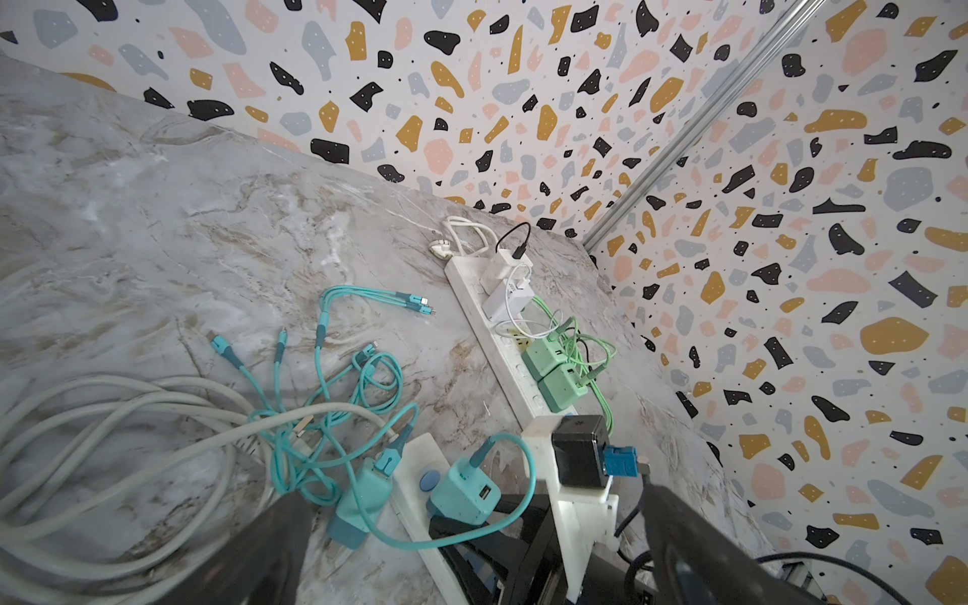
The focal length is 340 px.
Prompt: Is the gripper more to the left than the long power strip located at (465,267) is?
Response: no

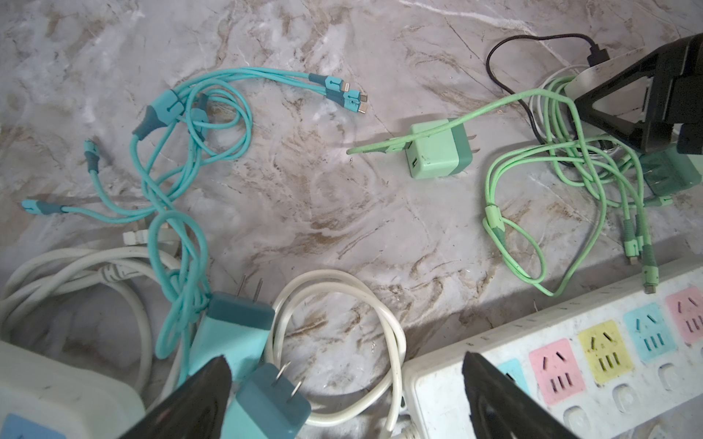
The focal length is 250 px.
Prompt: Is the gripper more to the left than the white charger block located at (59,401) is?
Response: no

